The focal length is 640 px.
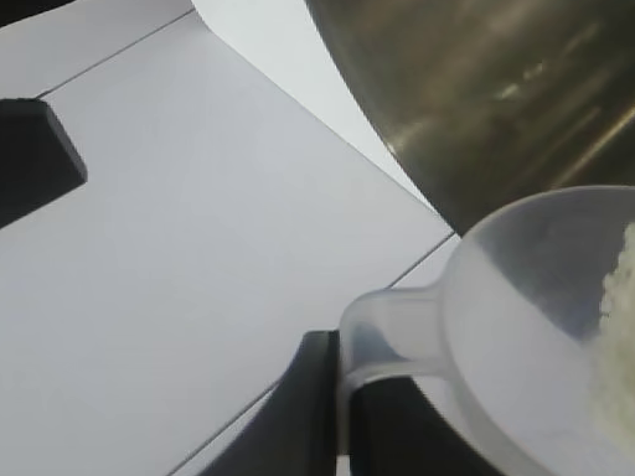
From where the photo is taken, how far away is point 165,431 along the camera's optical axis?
43.7 cm

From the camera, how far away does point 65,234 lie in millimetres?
545

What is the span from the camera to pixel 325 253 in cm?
49.2

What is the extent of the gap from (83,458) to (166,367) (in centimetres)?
7.6

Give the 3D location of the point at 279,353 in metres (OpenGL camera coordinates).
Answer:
(-0.026, -0.081, -0.450)

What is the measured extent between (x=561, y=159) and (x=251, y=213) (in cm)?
36.4

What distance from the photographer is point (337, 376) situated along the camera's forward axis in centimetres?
10.3

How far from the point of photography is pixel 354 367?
10.3cm

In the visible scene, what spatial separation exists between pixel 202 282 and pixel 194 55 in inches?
10.53

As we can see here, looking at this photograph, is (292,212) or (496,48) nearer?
(496,48)

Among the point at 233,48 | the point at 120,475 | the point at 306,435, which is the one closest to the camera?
the point at 306,435

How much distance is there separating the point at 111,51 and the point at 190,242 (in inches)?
10.66

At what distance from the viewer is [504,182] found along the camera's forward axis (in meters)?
0.187

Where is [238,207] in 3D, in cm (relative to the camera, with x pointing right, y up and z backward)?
(-6.5, 2.5, -53.3)

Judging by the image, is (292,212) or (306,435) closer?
(306,435)

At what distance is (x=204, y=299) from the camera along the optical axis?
48.8cm

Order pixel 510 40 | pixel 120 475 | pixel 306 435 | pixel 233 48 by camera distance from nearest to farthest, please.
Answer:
pixel 306 435 → pixel 510 40 → pixel 120 475 → pixel 233 48

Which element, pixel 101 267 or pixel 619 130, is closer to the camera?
pixel 619 130

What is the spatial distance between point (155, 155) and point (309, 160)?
141 millimetres

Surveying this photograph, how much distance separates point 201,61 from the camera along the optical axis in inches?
25.29

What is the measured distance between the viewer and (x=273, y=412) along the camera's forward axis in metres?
0.090

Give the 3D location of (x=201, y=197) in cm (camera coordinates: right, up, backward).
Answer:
(-9.7, 3.4, -54.5)

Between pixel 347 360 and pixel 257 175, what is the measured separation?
45.3 cm
